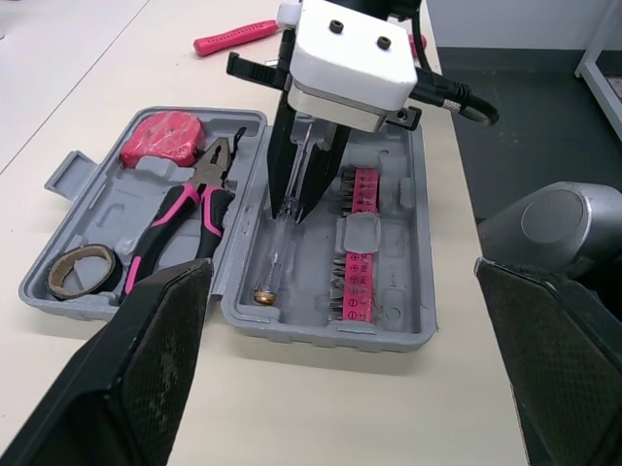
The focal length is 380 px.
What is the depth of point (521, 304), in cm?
8.1
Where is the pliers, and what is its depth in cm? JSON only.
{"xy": [190, 213], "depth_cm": 27.9}
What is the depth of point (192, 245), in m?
0.257
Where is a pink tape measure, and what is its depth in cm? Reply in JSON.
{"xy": [159, 139], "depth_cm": 31.7}
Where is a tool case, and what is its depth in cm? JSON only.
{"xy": [398, 194], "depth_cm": 27.8}
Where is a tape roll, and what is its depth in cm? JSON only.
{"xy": [80, 270], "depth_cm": 25.3}
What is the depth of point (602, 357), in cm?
6.0
